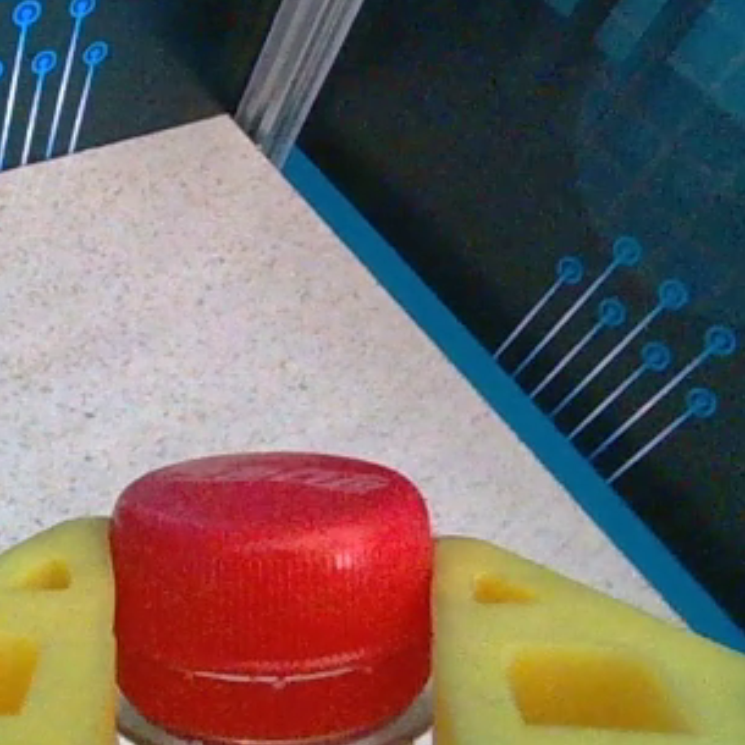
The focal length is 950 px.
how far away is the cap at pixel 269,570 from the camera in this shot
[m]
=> 0.075
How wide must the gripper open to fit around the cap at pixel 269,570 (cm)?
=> 2.6
